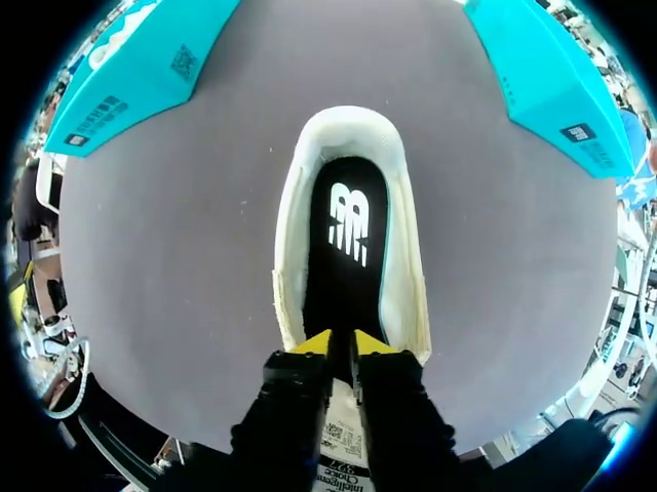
> Does the surface at [284, 128] appear closer to the camera than the surface at [494, 286] in this picture?
yes
> Can you estimate how far the surface at [284, 128] is from the surface at [166, 244]?
It comes to 18.3 cm.
> Which is closer to where the photo was taken from, the surface at [319, 95] or the surface at [485, 376]?
The surface at [319, 95], by the look of it.
> how far between the surface at [477, 385] and the surface at [494, 286]
Straight line: 16.3 cm.
> Guess how far the surface at [166, 244] is from the lens.
Approximately 18.6 cm.
